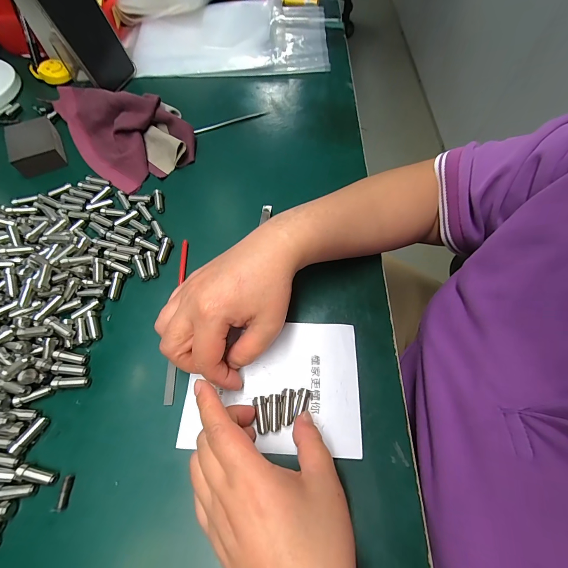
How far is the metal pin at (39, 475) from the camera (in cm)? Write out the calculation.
Edges: (15, 469), (55, 481)
Actual size: about 3.0 cm
Size in the image = sqrt((55 - 15)^2 + (481 - 469)^2) = 42 px
Focal length: about 290 px
Distance = focal length * actual size / size in the image = 290 * 3.0 / 42 = 20.7 cm
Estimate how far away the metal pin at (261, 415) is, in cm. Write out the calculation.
Edges: (257, 396), (263, 435)
Actual size: about 3.0 cm
Size in the image = sqrt((263 - 257)^2 + (435 - 396)^2) = 39 px
Distance = focal length * actual size / size in the image = 290 * 3.0 / 39 = 22.3 cm
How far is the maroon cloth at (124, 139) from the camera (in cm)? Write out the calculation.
Edges: (71, 136), (195, 136)
Actual size: about 15.6 cm
Size in the image = 195 - 71 = 124 px
Distance = focal length * actual size / size in the image = 290 * 15.6 / 124 = 36.5 cm
